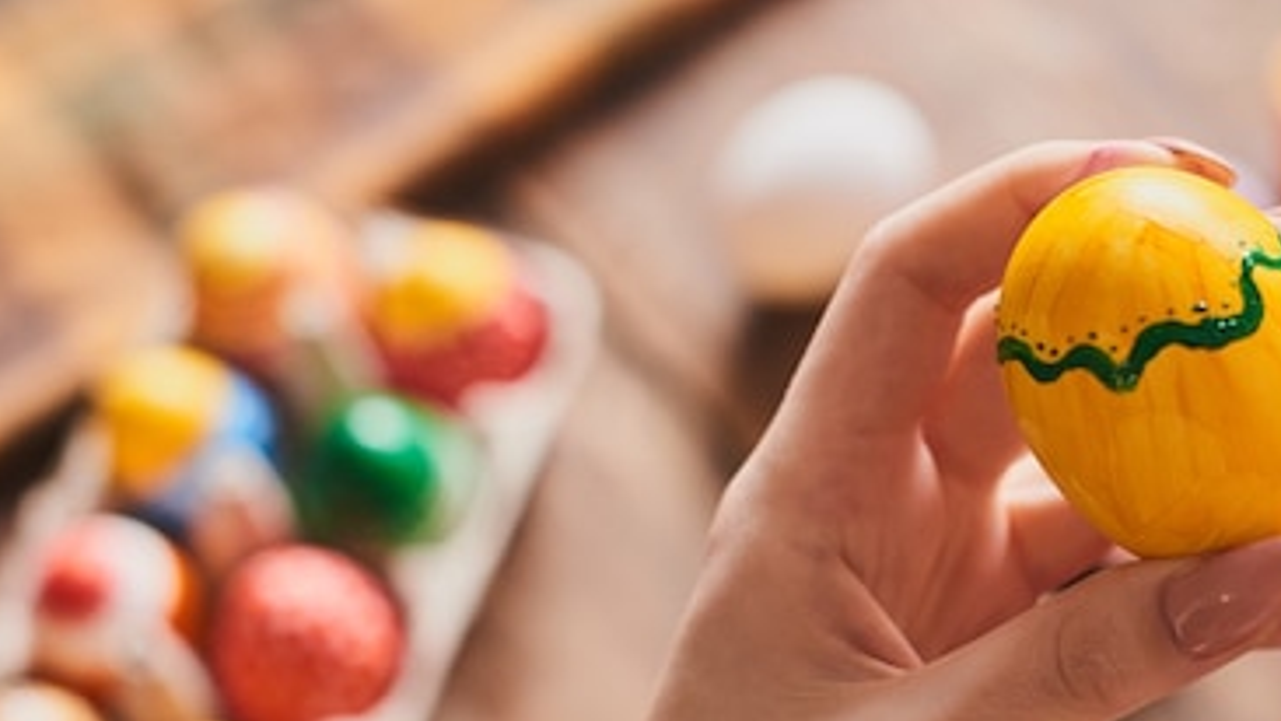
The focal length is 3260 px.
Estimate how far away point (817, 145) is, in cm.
68.6
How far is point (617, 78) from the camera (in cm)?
73.3
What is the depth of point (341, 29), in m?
0.742
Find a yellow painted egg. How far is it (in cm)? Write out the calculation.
Pixel: (1174, 365)
Opposite edges: (1072, 187), (1272, 533)
Apparent size = sqrt((1272 - 1072)^2 + (533 - 187)^2) = 400 px
Real size: about 6.0 cm
Distance = focal length * real size / apparent size = 3260 * 6.0 / 400 = 48.9 cm
